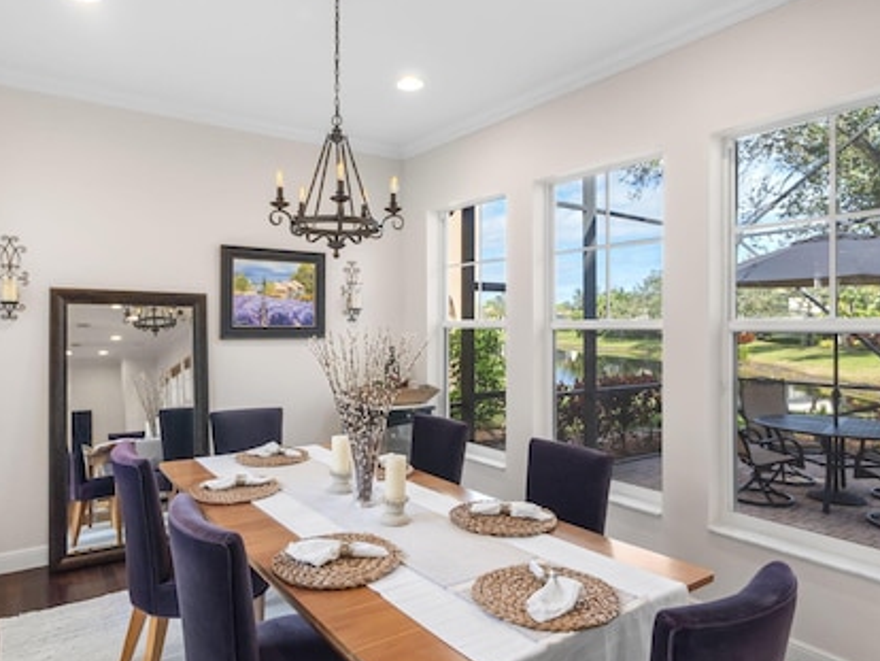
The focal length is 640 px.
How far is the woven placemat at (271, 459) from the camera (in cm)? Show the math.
Edges: (236, 461), (308, 456)
Actual span ≈ 36.3 cm
Span in the image = √((308 − 236)² + (461 − 456)²) = 72 px
Depth = focal length × actual span ÷ span in the image = 640 × 36.3 ÷ 72 = 322.7 cm
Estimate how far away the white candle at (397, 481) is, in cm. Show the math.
Edges: (396, 453), (395, 503)
Actual span ≈ 17.2 cm
Span in the image = √((396 − 395)² + (503 − 453)²) = 50 px
Depth = focal length × actual span ÷ span in the image = 640 × 17.2 ÷ 50 = 220.2 cm
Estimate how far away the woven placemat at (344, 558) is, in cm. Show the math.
Edges: (272, 561), (402, 561)
Actual span ≈ 36.8 cm
Span in the image = 402 − 272 = 130 px
Depth = focal length × actual span ÷ span in the image = 640 × 36.8 ÷ 130 = 181.2 cm
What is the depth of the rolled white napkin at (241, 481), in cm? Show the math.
Edges: (202, 486), (271, 477)
Actual span ≈ 29.4 cm
Span in the image = √((271 − 202)² + (486 − 477)²) = 70 px
Depth = focal length × actual span ÷ span in the image = 640 × 29.4 ÷ 70 = 268.8 cm
